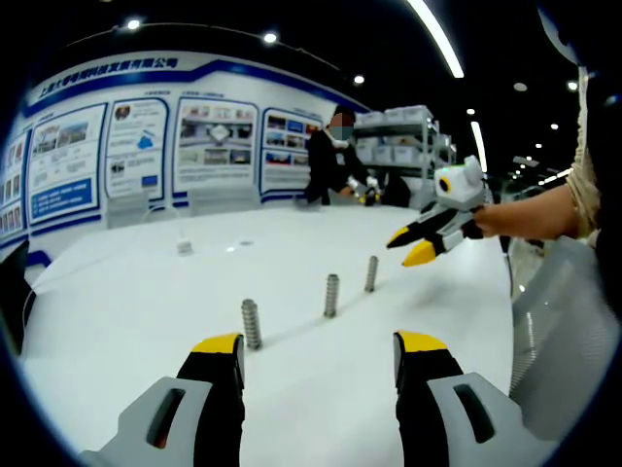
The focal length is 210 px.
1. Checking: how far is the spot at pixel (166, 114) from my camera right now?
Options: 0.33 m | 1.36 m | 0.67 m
1.36 m
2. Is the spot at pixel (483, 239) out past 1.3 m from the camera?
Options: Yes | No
No
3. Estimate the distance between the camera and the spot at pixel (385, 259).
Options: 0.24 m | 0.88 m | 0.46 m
0.46 m
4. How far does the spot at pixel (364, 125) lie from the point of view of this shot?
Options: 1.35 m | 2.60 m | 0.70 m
2.60 m
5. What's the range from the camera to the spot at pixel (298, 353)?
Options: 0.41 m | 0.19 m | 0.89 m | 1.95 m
0.19 m
